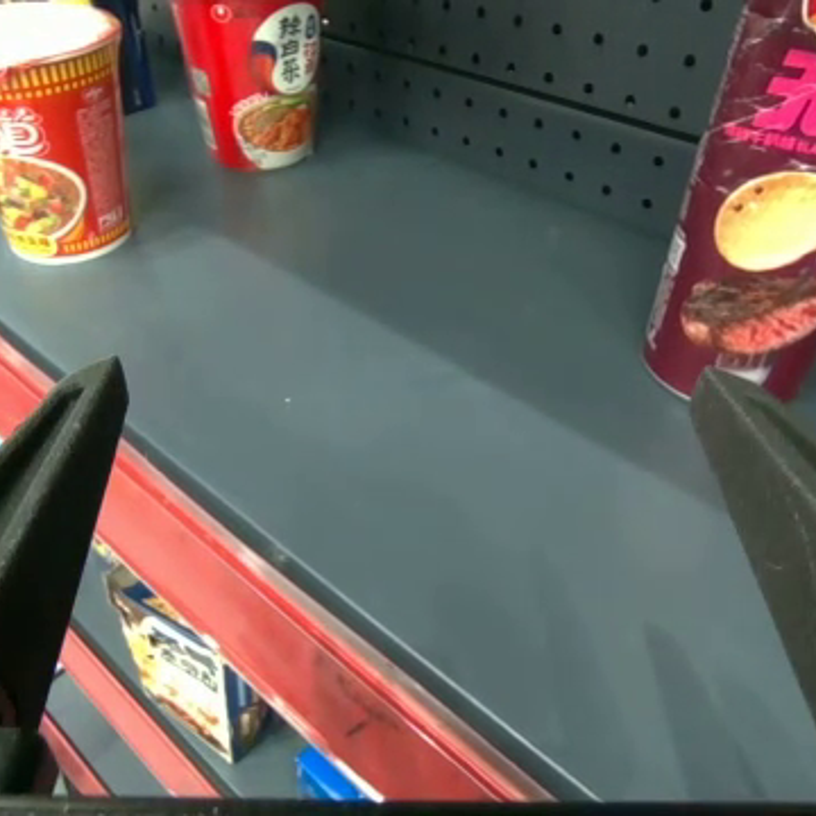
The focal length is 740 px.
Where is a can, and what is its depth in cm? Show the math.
Position in the image: (245, 37)
Edge pixels: (191, 85), (313, 85)
Size in the image = 313 − 191 = 122 px
Physical size ≈ 7.2 cm
Distance from the camera = focal length × physical size / size in the image = 740 × 7.2 / 122 = 43.7 cm
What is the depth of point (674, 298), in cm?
29.9
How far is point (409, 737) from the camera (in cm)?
21.6
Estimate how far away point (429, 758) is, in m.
0.213
